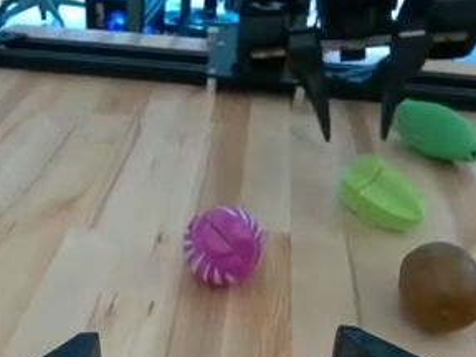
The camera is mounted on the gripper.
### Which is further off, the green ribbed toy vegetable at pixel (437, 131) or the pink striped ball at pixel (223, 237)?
The green ribbed toy vegetable.

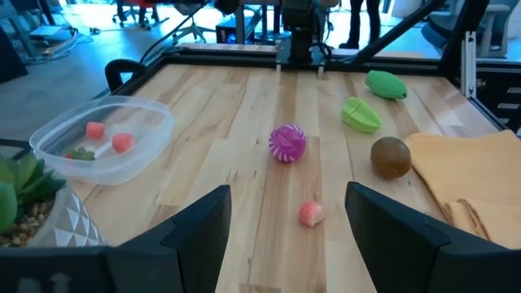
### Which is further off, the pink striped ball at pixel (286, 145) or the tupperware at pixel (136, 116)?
The tupperware.

